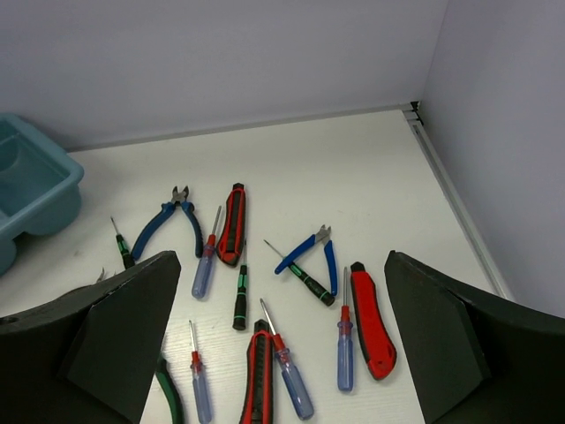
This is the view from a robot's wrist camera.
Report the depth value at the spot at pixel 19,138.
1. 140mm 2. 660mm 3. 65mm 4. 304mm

2

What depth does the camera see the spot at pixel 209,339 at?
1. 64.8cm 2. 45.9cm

2

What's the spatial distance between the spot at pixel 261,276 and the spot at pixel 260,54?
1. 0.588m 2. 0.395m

2

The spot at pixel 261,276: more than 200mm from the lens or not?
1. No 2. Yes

2

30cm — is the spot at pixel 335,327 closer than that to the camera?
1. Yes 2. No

2

